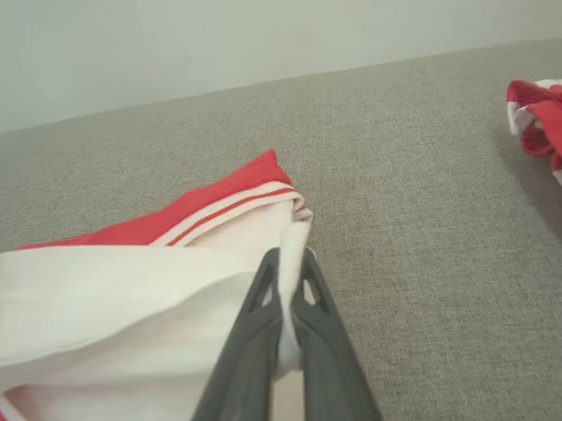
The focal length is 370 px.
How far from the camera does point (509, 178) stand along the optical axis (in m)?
0.190

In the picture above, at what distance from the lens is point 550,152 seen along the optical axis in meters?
0.185

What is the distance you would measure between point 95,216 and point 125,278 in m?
0.096

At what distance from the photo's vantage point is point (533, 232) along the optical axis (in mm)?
160

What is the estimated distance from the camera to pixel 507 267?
150 mm

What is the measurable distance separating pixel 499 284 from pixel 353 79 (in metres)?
0.253

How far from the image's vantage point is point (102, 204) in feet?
0.806

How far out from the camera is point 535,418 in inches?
4.23

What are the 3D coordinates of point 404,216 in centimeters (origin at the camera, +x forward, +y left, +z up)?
(18.2, -6.3, -0.3)

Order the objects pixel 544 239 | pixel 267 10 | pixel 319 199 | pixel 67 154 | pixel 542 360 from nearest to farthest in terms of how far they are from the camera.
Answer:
pixel 542 360 → pixel 544 239 → pixel 319 199 → pixel 67 154 → pixel 267 10

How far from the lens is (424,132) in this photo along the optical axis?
23.7 centimetres

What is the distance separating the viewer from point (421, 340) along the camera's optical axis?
5.28 inches

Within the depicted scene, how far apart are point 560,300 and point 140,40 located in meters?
0.557

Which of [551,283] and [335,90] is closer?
[551,283]

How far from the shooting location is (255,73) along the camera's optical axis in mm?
539

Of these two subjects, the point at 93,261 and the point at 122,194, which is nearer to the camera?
the point at 93,261

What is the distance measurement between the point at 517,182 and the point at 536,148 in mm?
23

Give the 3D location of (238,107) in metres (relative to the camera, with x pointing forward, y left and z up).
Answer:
(0.332, 0.035, 0.088)

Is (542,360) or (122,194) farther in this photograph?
(122,194)

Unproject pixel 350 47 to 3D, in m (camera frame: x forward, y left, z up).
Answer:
(0.510, -0.094, 0.217)

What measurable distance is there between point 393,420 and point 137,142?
0.279 m

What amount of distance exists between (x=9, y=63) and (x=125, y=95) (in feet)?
0.522

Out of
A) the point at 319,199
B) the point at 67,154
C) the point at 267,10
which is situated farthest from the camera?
the point at 267,10
